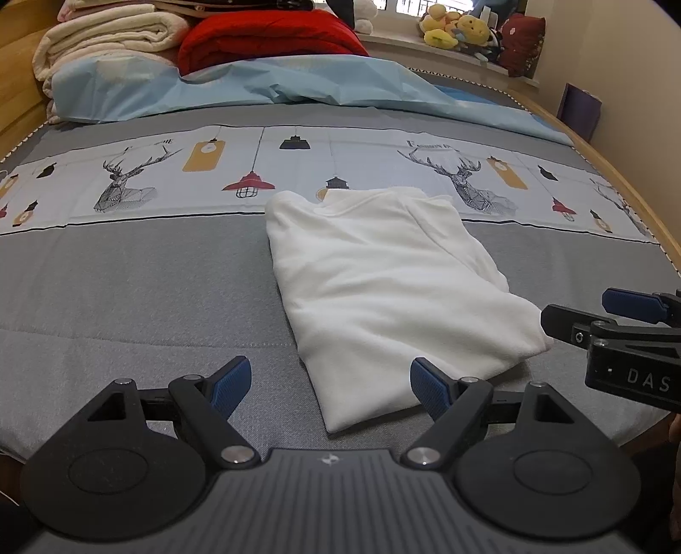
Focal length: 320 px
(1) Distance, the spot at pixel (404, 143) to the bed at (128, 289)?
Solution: 56.4 centimetres.
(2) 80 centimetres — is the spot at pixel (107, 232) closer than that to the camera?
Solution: Yes.
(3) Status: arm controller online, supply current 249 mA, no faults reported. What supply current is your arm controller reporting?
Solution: It is reporting a supply current of 249 mA.
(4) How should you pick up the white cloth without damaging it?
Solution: Pinch a loose edge gently and lift it slowly so the fabric doesn't snag or stretch.
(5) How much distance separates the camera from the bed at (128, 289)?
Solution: 31.1 centimetres.
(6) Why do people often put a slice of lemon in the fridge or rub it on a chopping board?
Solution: Lemon helps to reduce lingering food smells.
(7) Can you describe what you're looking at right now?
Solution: A white piece of fabric lies on a grey bed cover with a printed band of deer and lamps, with folded bedding at the far end, plush toys by the window and black gripper parts in the foreground.
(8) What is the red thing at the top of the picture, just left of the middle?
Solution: It looks like a folded red blanket or quilt.
